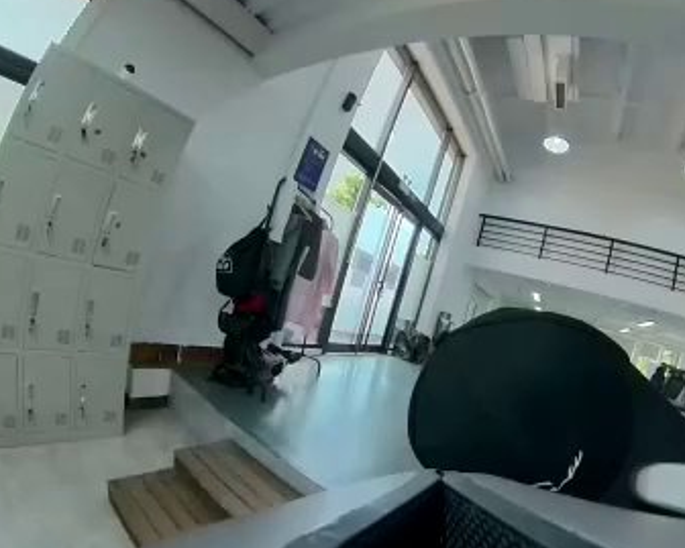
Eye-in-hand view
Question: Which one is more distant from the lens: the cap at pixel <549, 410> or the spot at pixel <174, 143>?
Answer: spot at pixel <174, 143>

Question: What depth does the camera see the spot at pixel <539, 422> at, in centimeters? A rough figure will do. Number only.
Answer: 14

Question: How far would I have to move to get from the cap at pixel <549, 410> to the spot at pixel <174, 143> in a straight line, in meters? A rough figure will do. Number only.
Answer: 2.08

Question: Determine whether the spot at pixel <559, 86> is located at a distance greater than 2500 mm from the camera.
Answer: Yes

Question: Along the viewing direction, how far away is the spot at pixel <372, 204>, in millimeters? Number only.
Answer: 4457

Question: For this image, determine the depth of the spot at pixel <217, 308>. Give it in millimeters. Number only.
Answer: 2615

